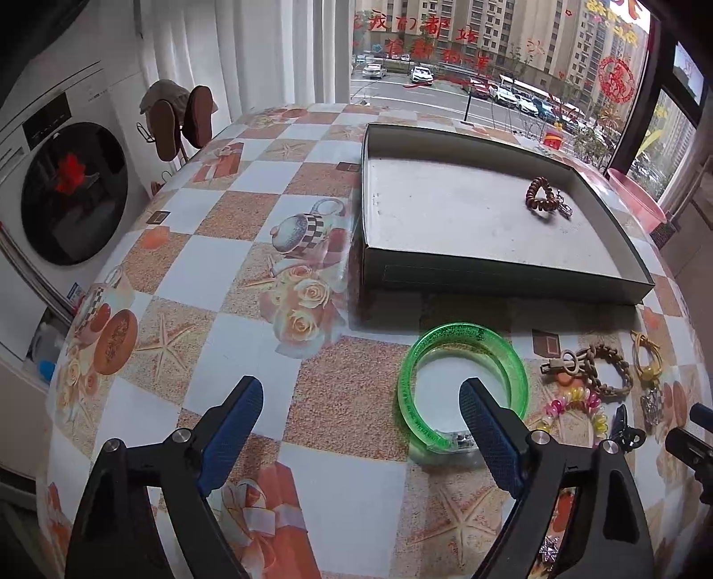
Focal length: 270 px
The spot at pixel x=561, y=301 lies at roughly 17.5 cm from the camera.
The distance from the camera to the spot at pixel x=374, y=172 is 25.5 cm.
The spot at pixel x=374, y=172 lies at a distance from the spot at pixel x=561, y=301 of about 21.0 cm.
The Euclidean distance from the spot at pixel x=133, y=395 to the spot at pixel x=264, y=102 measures 104.9 cm.
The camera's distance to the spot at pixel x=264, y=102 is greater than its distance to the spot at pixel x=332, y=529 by 66.8 cm.
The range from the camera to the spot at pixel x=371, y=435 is 12.7 cm.
